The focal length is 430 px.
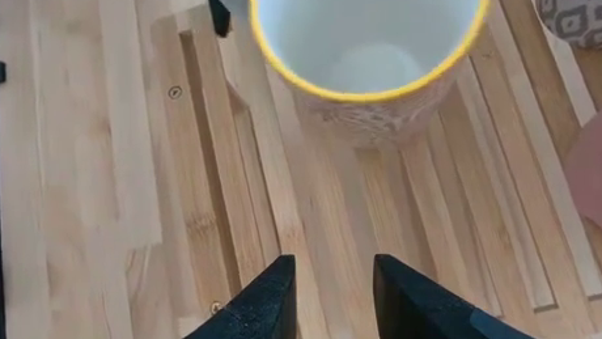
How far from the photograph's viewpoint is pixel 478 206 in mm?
238

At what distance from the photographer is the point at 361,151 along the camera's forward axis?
0.255 meters

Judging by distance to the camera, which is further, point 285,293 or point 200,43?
point 200,43

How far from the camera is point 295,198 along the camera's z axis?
0.255 meters

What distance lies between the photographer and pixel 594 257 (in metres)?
0.223

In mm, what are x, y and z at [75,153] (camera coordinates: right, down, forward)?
(-251, -17, 471)

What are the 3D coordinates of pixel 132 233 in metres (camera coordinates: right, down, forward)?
(-0.177, 0.068, 0.442)

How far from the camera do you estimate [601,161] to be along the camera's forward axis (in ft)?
0.618

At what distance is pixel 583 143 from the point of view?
21.2 cm

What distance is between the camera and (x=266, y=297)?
0.255 feet

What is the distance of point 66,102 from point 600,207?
509 mm

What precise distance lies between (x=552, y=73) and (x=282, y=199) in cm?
17.4

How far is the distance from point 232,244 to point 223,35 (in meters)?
0.118

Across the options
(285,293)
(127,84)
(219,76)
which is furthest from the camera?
(127,84)

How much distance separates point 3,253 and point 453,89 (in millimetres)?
487

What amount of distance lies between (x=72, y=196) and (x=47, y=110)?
0.357 feet

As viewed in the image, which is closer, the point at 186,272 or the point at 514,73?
the point at 514,73

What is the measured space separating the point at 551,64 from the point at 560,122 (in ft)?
0.116

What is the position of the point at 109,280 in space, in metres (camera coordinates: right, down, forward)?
(-0.200, 0.116, 0.435)

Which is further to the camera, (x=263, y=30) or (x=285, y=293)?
(x=263, y=30)

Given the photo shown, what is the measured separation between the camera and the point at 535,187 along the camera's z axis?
236 millimetres

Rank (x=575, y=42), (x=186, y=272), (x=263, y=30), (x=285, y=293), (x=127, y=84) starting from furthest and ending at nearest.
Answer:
(x=127, y=84), (x=186, y=272), (x=575, y=42), (x=263, y=30), (x=285, y=293)

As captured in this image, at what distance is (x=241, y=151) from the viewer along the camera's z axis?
10.53 inches
